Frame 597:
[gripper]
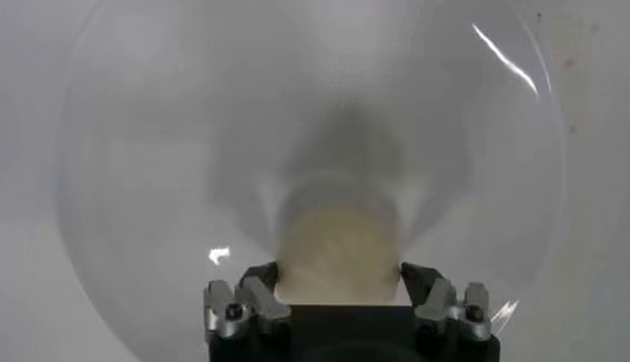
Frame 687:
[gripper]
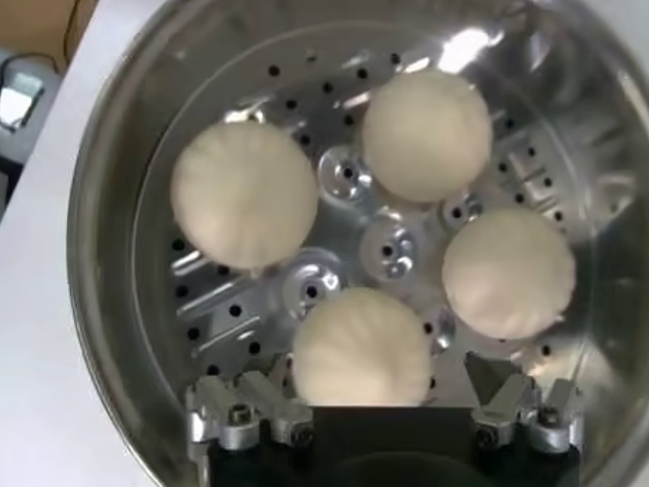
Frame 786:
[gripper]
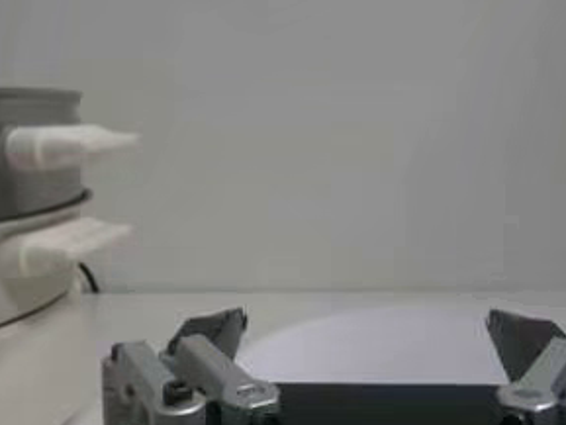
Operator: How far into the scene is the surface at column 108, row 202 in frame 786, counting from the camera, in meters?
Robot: In camera coordinates, the surface at column 108, row 202 in frame 786 has a depth of 0.751 m.
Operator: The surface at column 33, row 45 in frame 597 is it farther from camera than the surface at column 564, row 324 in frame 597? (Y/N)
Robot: N
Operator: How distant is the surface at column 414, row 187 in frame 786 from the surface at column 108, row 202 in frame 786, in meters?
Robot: Measured in 3D, the distance from the surface at column 108, row 202 in frame 786 to the surface at column 414, row 187 in frame 786 is 0.347 m.
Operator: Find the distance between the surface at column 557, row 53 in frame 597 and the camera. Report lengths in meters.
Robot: The surface at column 557, row 53 in frame 597 has a depth from the camera of 0.258 m.
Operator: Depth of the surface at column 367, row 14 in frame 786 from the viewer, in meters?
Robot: The surface at column 367, row 14 in frame 786 lies at roughly 0.675 m from the camera.
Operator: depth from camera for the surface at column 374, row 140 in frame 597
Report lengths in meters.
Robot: The surface at column 374, row 140 in frame 597 has a depth from the camera of 0.245 m.
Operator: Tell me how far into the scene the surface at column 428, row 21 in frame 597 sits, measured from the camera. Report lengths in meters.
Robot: From the lens, the surface at column 428, row 21 in frame 597 is about 0.233 m away.
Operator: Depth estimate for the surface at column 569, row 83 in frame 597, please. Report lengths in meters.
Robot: The z-distance from the camera to the surface at column 569, row 83 in frame 597 is 0.259 m.
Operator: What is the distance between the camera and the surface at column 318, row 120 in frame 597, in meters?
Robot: The range from the camera to the surface at column 318, row 120 in frame 597 is 0.241 m.
